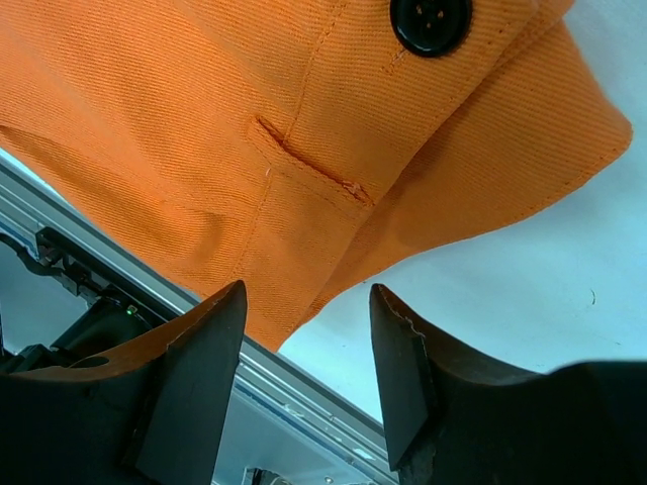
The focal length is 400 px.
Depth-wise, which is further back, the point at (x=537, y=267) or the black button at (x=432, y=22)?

The point at (x=537, y=267)

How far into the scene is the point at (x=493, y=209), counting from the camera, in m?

Approximately 0.121m

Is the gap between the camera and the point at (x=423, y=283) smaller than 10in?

Yep

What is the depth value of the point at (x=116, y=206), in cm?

Approximately 19.8cm

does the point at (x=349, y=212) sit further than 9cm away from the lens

Yep

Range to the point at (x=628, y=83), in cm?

Approximately 11.1cm

